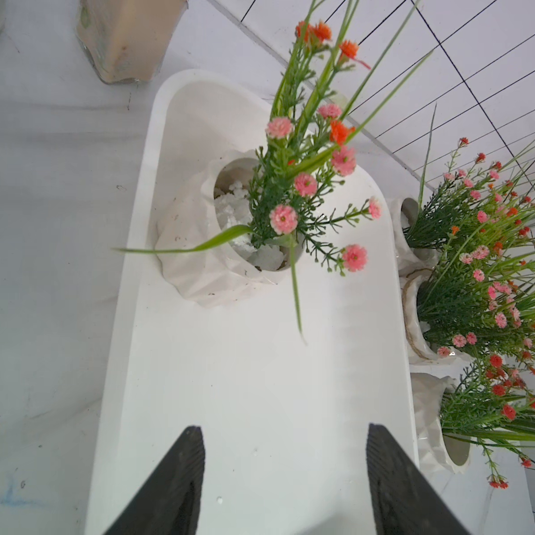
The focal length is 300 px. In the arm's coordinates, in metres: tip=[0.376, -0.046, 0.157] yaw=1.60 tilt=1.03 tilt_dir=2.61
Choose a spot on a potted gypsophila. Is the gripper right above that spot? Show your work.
Potted gypsophila: at (257, 195)
Going straight down, the gripper lands at: (140, 410)
Error right in the image ≈ 0.007 m
Error up in the image ≈ 0.097 m
Image right, in the arm's axes = (cos(yaw), sin(yaw)) = (cos(1.60), sin(1.60)) = (-0.029, 1.000)
Image up, in the arm's axes = (-sin(yaw), cos(yaw)) = (-1.000, -0.029)
Move = error right * image right + error up * image up = 0.007 * (-0.029, 1.000) + 0.097 * (-1.000, -0.029) = (-0.097, 0.004) m
New position = tip + move = (0.376, -0.046) + (-0.097, 0.004) = (0.279, -0.042) m
Length of the move = sqrt((-0.097)^2 + 0.004^2) = 0.097 m
Lined up (within 0.02 m)? 0.097 >= 0.02, so no
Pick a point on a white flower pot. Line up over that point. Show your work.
White flower pot: at (444, 454)
Going straight down, the gripper lands at: (140, 410)
Error right in the image ≈ 0.251 m
Error up in the image ≈ -0.042 m
Image right, in the arm's axes = (cos(yaw), sin(yaw)) = (cos(1.60), sin(1.60)) = (-0.029, 1.000)
Image up, in the arm's axes = (-sin(yaw), cos(yaw)) = (-1.000, -0.029)
Move = error right * image right + error up * image up = 0.251 * (-0.029, 1.000) + (-0.042) * (-1.000, -0.029) = (0.035, 0.252) m
New position = tip + move = (0.376, -0.046) + (0.035, 0.252) = (0.411, 0.206) m
Length of the move = sqrt(0.035^2 + 0.252^2) = 0.254 m
Lined up before the move (within 0.02 m)? 0.254 >= 0.02, so no
